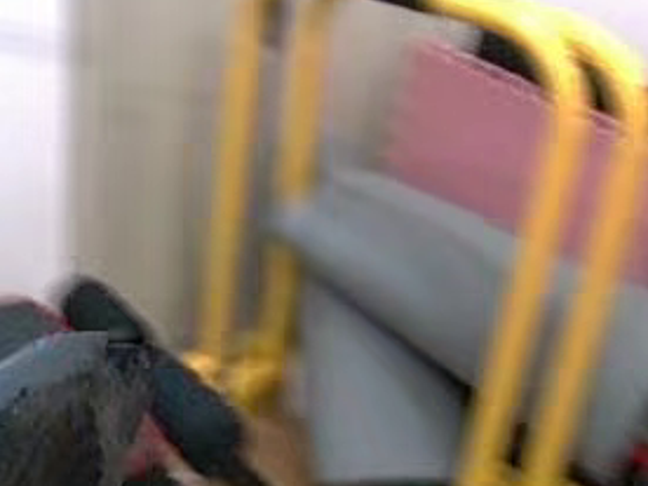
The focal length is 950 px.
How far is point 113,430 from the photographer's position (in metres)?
0.098

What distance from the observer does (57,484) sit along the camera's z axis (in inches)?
3.27

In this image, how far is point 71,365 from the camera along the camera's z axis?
0.088m

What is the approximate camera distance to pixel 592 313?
1166 mm

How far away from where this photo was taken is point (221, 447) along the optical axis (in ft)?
2.689
